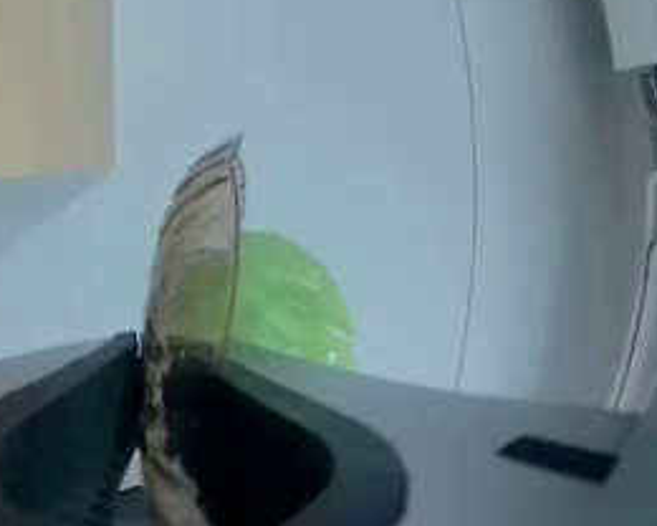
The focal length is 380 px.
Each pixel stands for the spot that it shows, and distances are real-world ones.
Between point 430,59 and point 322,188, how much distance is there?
633 millimetres

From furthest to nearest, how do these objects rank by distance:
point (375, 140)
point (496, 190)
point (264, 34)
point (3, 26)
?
point (496, 190) → point (375, 140) → point (264, 34) → point (3, 26)

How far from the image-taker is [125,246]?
3.927ft

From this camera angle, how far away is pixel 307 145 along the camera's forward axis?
1299 mm

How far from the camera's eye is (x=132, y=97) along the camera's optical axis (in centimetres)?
106.6

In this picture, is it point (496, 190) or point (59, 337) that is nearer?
point (59, 337)

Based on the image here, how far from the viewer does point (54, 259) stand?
44.47 inches

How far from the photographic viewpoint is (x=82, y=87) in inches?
28.65

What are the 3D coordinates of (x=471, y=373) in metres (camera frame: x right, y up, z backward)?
(0.609, -0.465, -1.776)

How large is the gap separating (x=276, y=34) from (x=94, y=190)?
84.9 cm

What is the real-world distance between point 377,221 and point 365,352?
0.497 metres

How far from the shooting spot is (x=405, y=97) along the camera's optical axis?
4.503 feet

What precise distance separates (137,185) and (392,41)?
1.055 meters

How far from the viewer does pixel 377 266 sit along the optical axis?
58.99 inches

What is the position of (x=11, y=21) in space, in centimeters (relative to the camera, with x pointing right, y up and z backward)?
(-45.8, 35.9, -35.7)

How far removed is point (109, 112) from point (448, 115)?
48.01 inches

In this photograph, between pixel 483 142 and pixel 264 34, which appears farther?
pixel 483 142

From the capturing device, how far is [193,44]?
1.083 meters

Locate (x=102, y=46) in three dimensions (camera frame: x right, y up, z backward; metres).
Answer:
(-0.631, 0.634, -0.864)

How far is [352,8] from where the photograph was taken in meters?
1.231

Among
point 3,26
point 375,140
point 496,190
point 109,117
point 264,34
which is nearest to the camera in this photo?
point 3,26

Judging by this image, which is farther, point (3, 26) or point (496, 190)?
point (496, 190)

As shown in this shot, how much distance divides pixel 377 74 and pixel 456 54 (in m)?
0.348
